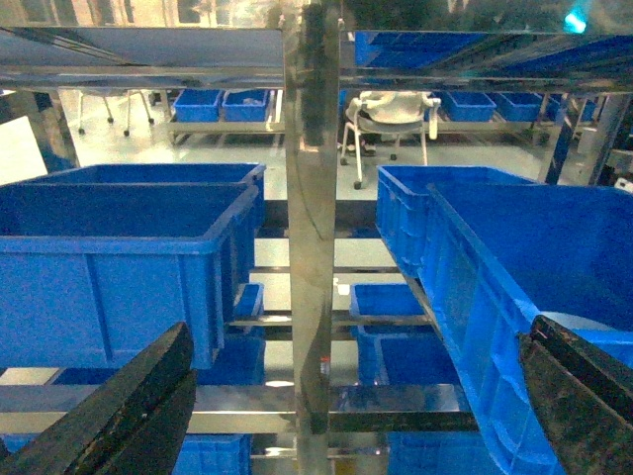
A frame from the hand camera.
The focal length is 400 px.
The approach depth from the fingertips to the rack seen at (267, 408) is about 221 millimetres.
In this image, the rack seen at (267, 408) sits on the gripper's left.
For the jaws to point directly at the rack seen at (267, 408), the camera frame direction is down.
